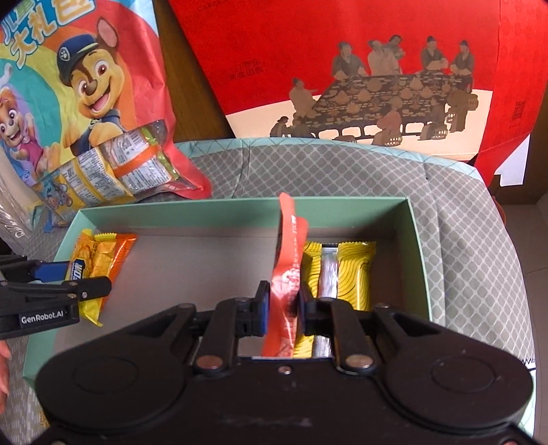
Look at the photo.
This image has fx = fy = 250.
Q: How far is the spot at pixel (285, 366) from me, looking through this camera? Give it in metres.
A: 0.055
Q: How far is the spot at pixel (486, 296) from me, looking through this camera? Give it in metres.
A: 0.174
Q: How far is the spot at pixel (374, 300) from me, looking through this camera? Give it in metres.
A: 0.196
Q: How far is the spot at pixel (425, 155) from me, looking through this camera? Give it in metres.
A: 0.291
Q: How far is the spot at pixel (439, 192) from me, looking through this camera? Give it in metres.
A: 0.254
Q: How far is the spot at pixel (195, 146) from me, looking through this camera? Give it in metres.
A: 0.349
